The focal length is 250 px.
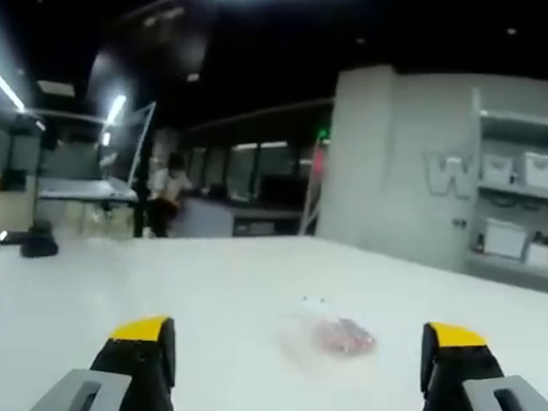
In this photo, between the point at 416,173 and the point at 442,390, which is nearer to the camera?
the point at 442,390

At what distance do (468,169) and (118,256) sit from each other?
296.9 cm

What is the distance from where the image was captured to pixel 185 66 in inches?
21.01

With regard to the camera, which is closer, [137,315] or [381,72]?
[137,315]

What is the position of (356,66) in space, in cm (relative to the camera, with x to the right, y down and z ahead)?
(106.8, -185.6, 285.1)

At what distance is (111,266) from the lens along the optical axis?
1.385ft

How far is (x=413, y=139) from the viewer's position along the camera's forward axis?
2534 millimetres

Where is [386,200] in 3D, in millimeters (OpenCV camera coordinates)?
(1279, -55, 2679)

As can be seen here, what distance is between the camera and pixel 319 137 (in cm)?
344.1

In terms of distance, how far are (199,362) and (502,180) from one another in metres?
2.389

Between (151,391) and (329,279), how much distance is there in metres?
0.571

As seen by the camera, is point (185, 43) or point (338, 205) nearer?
point (185, 43)

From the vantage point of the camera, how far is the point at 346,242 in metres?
2.811

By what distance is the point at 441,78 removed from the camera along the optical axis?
7.522 ft

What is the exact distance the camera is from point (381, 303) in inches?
17.84

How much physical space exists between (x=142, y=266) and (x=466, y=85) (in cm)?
337.3

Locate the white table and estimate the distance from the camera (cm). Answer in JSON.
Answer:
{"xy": [204, 305], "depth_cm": 36.4}

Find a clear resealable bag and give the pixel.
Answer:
(332, 335)

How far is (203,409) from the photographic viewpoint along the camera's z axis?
0.519 ft
